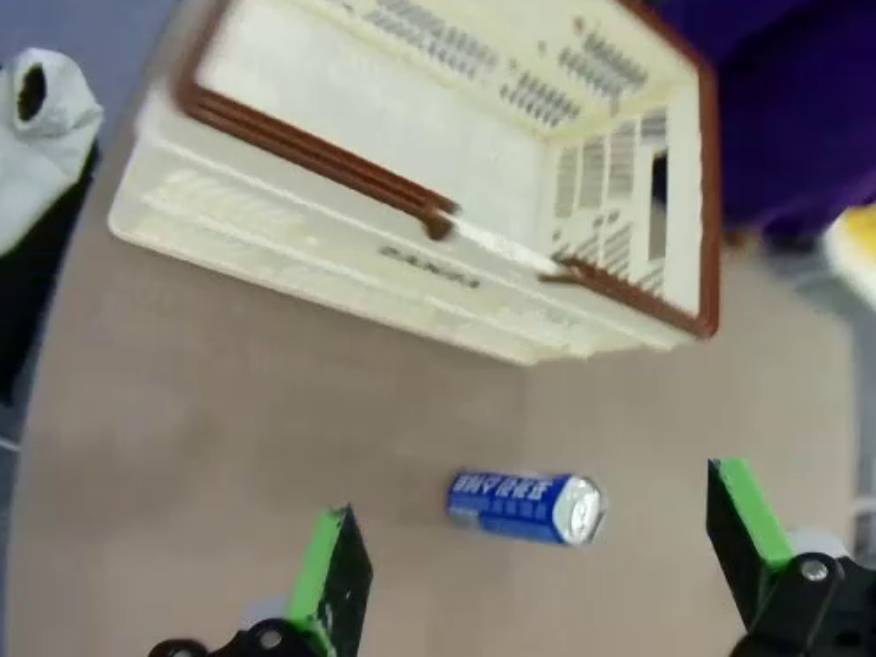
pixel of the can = (524, 509)
